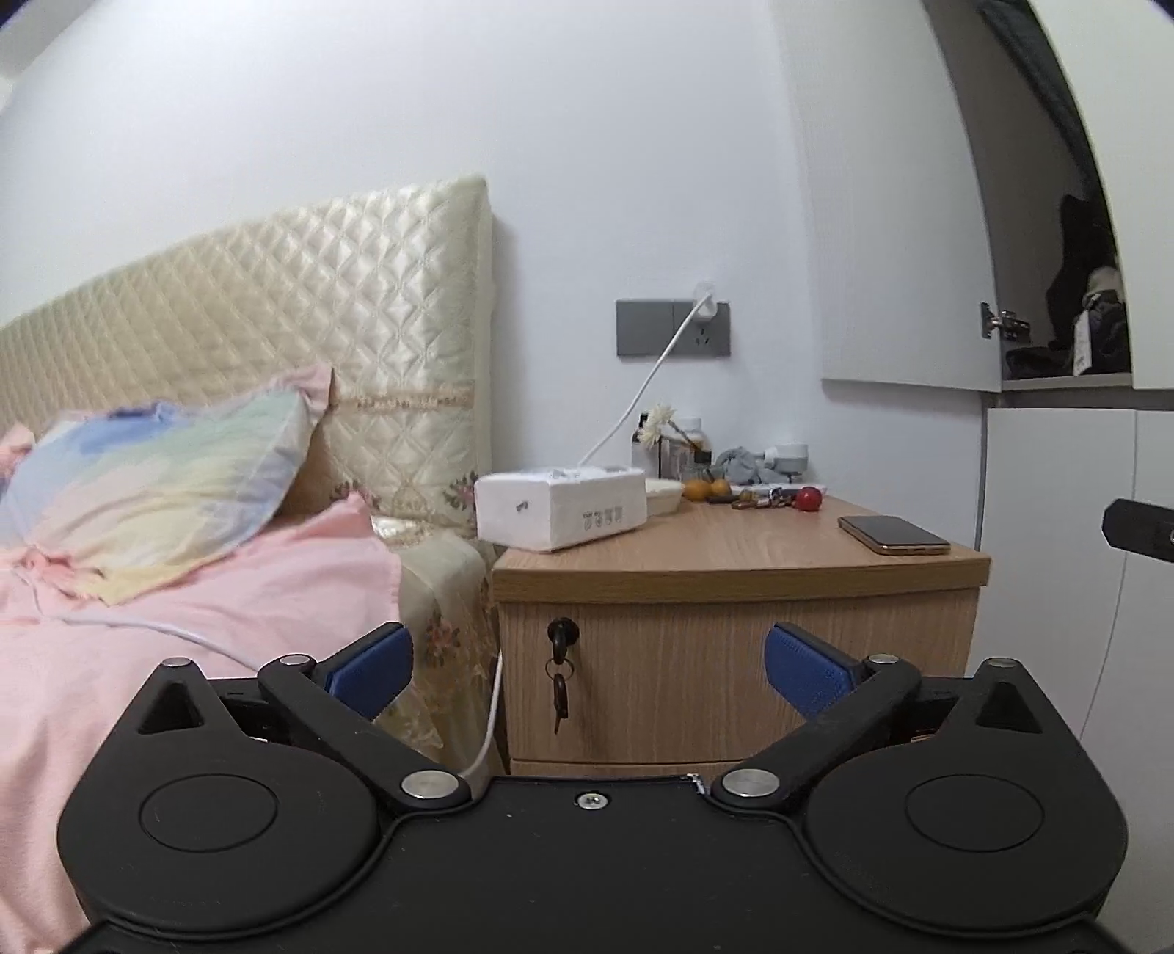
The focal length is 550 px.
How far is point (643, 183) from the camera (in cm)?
77.1
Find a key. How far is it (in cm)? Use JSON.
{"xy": [562, 639], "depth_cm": 38.2}
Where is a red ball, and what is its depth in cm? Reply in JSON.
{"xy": [809, 500], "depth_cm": 61.3}
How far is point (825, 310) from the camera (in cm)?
76.7
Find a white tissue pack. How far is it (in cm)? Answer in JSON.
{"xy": [562, 507], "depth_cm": 42.7}
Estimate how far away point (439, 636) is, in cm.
49.5
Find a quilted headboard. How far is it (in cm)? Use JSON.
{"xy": [294, 309], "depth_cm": 68.2}
